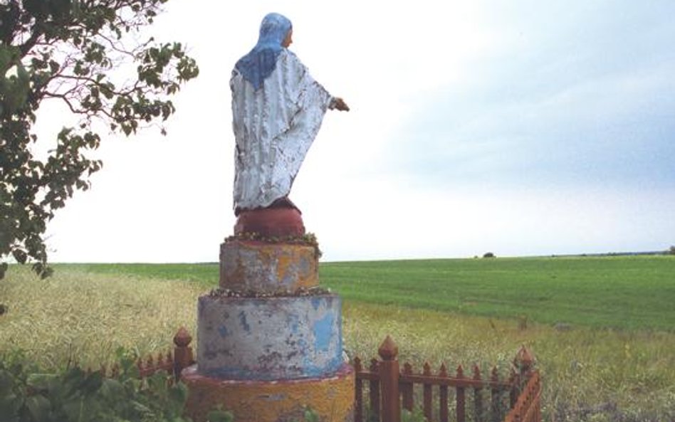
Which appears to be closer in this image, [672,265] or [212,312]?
[212,312]

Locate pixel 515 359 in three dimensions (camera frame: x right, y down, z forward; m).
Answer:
(1.78, 1.48, 7.51)

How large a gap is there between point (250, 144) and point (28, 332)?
618cm

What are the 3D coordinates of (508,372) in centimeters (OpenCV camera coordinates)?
(216, 205, 954)

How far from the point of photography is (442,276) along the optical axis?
124ft

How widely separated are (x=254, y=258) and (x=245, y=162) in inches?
35.7

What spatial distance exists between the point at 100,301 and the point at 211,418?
11984 millimetres

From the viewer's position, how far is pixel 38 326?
11.1m

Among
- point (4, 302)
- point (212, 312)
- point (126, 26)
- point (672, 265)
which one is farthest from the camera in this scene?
point (672, 265)

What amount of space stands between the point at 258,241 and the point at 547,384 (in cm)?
542

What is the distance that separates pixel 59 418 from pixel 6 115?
3.79 meters

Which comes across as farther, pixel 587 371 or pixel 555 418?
pixel 587 371

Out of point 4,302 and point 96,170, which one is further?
point 4,302

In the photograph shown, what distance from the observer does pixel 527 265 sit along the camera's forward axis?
168 feet

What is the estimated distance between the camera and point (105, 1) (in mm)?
10047

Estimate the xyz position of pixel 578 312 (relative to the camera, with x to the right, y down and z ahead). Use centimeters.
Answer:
(720, 304, 2252)

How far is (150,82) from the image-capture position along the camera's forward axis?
994 centimetres

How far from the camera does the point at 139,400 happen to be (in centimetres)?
436

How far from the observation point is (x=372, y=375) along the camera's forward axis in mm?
7879

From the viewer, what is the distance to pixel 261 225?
21.1 feet

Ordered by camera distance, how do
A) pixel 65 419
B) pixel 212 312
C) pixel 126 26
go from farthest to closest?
pixel 126 26, pixel 212 312, pixel 65 419

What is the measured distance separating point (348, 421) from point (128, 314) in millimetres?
9488

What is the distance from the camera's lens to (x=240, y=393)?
19.7 feet
